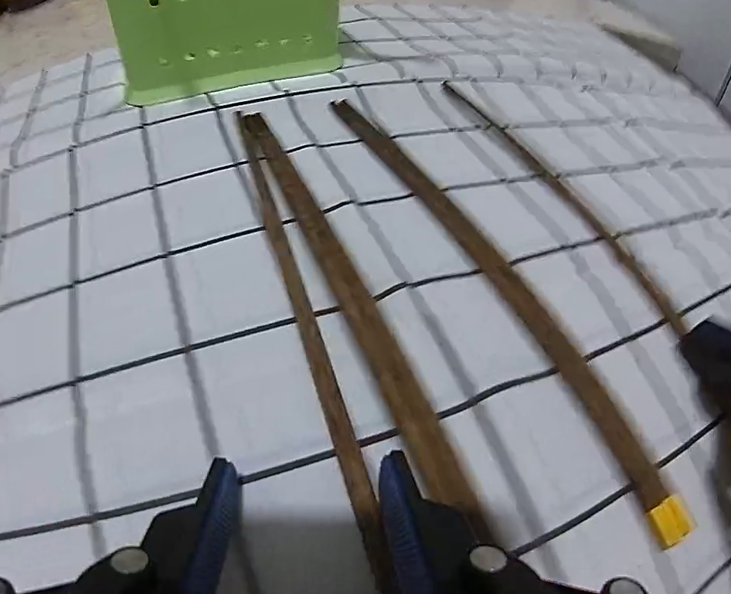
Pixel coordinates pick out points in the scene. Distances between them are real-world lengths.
Please compute the straight-line distance between the point at x=564, y=408 and the point at x=498, y=249. Around 0.07m.
From the camera, how far is the point at x=129, y=29? Around 0.21m.
Let me know the depth of the point at x=498, y=249. Around 0.19m.
How far into the scene is the point at x=126, y=220, counting from the camera? Around 0.18m.
How much farther off is the point at x=521, y=209 than the point at x=564, y=408? Around 0.06m.
Now find how far the point at x=521, y=209 is from the point at x=129, y=29. Around 0.23m.
whats closer to the camera the point at x=501, y=559 or the point at x=245, y=448 The point at x=501, y=559.
The point at x=126, y=220 from the point at x=245, y=448, distance? Around 0.12m.
